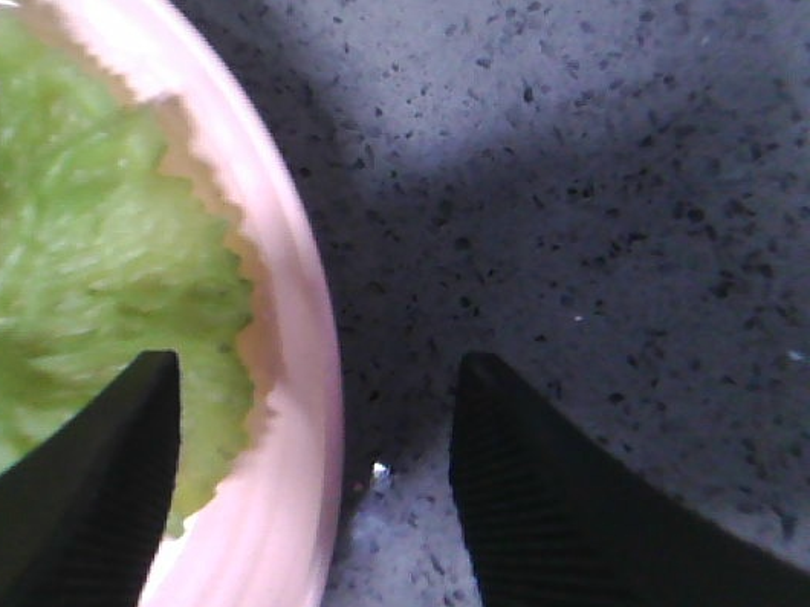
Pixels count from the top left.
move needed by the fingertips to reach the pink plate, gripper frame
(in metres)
0.012 metres left / 0.038 metres down / 0.009 metres forward
